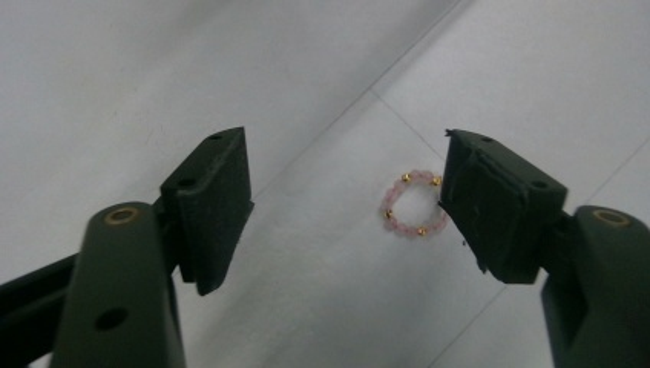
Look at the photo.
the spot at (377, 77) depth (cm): 13.6
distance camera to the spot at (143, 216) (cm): 7.4
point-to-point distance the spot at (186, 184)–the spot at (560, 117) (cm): 13.9
